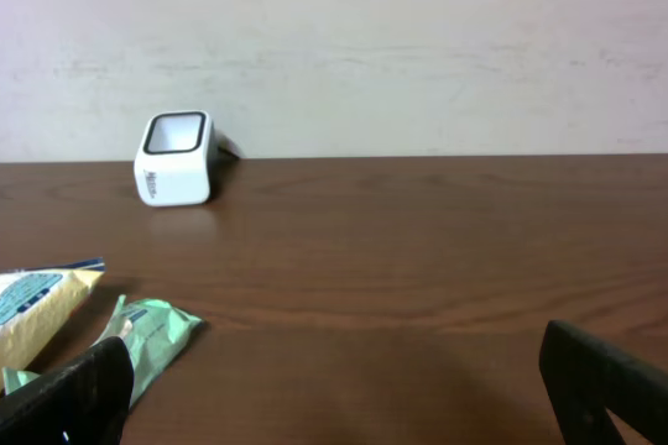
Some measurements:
Operator: What is the current distance between the fingertips and the teal pouch?
Robot: 233 millimeters
